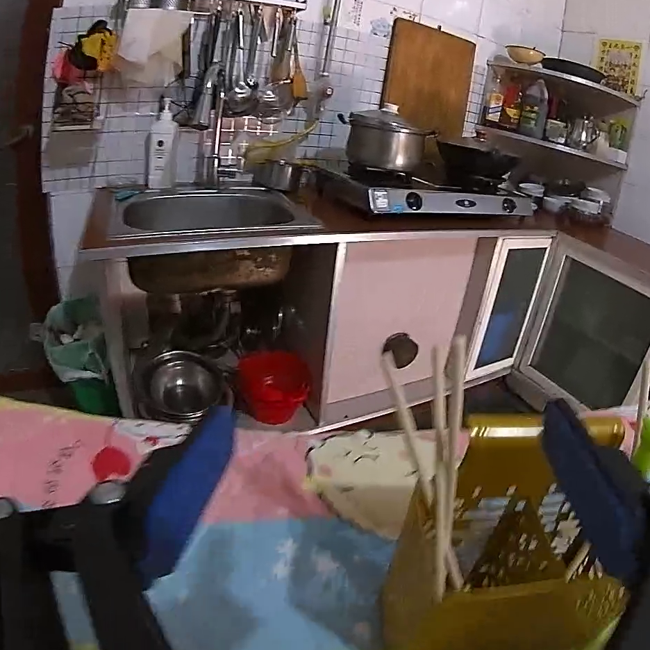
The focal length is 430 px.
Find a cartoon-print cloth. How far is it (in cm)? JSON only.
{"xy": [268, 607], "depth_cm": 22.6}
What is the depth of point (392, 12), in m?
1.403
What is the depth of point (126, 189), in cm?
113.8
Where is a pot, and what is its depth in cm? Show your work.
Location: (380, 143)
Endpoints: (345, 149), (432, 130)
Size in the image = √((432 − 345)² + (149 − 130)²) = 89 px
Real size ≈ 27.3 cm
Depth = focal length × real size / size in the image = 430 × 27.3 / 89 = 131.9 cm
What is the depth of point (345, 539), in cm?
29.1
